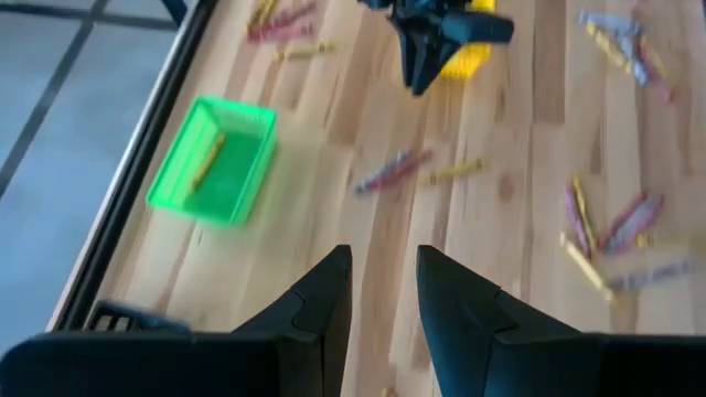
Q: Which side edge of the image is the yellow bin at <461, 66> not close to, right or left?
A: Left.
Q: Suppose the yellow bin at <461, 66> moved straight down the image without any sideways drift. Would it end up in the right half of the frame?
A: Yes.
